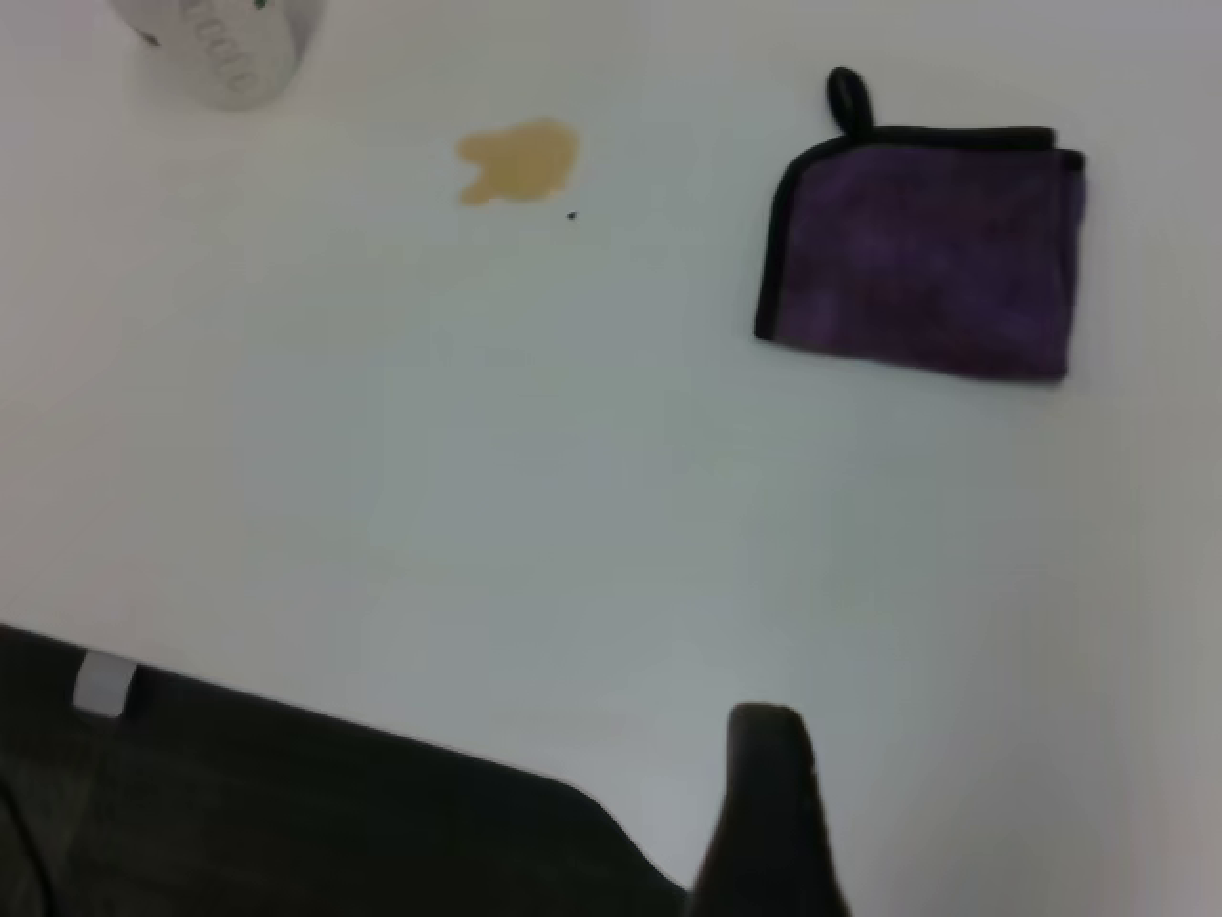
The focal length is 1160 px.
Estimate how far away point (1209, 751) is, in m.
0.422
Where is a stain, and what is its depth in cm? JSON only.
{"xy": [524, 161], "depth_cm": 54.4}
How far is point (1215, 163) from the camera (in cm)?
50.7
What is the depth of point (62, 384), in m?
0.528
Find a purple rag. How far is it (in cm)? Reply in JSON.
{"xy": [923, 247], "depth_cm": 49.3}
